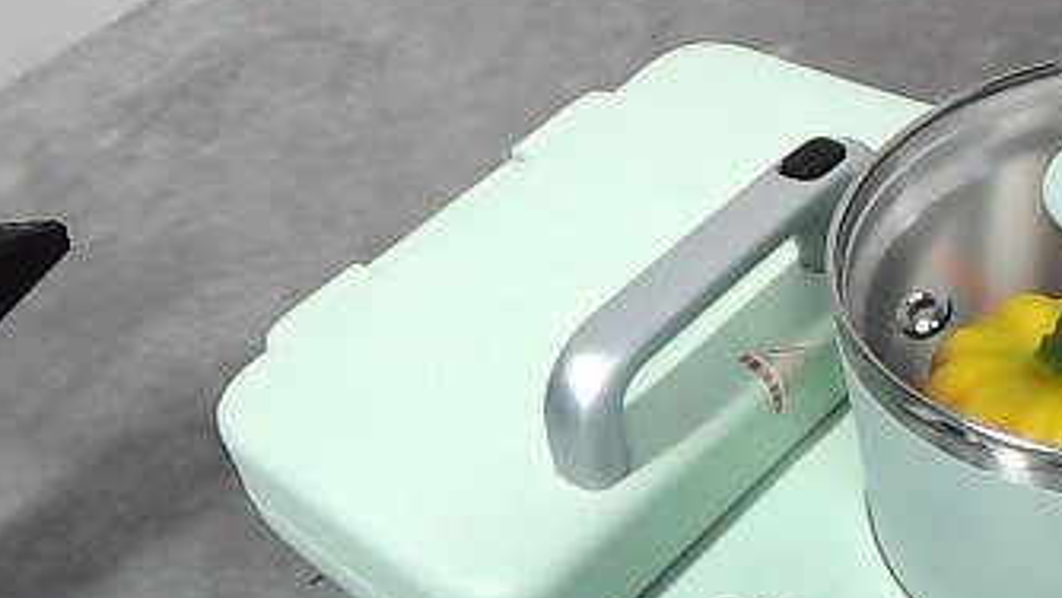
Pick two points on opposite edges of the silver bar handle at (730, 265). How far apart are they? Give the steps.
Actual span: about 13.2 cm
Edge pixels: (552, 453), (850, 140)
Apparent span = sqrt((850 - 552)^2 + (453 - 140)^2) = 432 px
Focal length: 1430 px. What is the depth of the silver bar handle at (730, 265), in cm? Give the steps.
Distance from the camera = focal length * actual span / apparent span = 1430 * 13.2 / 432 = 43.7 cm
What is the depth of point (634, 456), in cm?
41.2
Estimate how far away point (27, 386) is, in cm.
65.0
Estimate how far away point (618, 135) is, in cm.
53.2
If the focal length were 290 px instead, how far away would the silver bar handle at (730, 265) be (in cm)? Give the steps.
Distance from the camera = focal length * actual span / apparent span = 290 * 13.2 / 432 = 8.9 cm
